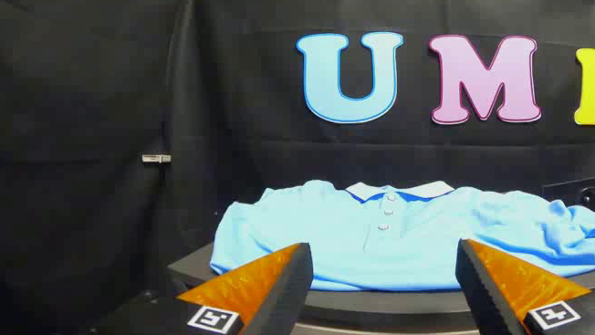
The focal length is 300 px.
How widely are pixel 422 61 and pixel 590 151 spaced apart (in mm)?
728

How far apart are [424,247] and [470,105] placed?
2.426 feet

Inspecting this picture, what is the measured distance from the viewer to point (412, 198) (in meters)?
0.351

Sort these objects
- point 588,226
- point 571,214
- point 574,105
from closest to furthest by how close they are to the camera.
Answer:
point 588,226 → point 571,214 → point 574,105

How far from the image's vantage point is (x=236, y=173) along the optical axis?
0.990 metres

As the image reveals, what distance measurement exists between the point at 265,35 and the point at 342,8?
0.263m

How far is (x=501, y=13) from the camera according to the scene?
26.25 inches

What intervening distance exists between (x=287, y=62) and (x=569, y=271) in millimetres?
892

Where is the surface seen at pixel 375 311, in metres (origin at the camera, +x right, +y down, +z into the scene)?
(0.043, 0.112, 0.174)

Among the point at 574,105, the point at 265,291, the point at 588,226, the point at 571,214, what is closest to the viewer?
the point at 265,291

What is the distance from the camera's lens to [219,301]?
10.2 centimetres

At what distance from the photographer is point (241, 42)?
88.5cm

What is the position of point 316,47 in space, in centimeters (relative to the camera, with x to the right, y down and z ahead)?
(4.1, -41.1, 83.4)

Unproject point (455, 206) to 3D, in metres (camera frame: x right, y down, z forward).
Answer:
(0.173, 0.056, 0.301)

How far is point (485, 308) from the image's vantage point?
3.42 inches

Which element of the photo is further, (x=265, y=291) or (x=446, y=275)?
(x=446, y=275)

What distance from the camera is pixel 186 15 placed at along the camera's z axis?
33.02 inches

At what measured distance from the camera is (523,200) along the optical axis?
0.276m

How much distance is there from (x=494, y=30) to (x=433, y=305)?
0.947m

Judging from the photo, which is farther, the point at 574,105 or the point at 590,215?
the point at 574,105

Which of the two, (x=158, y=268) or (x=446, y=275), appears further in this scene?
(x=158, y=268)

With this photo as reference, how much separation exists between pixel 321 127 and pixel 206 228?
56.7 cm

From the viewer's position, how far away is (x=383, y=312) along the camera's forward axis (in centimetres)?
17.3
